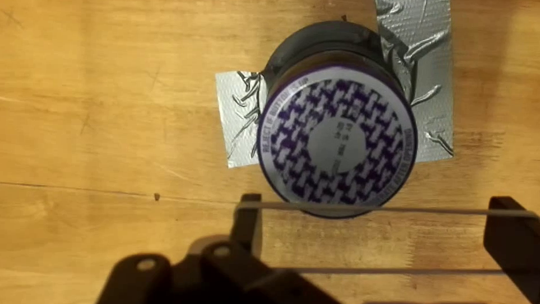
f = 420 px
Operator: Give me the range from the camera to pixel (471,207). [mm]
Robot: Its depth is about 302 millimeters.
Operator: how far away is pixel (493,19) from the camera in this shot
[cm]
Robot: Pixel (493,19) sits about 26.5 centimeters away.
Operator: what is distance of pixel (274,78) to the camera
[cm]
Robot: 29.2 centimeters or so.
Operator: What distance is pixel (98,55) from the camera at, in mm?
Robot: Around 309 millimeters.
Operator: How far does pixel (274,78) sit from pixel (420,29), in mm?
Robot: My estimate is 102 millimeters.
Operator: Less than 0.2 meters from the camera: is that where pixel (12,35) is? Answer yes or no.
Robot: No
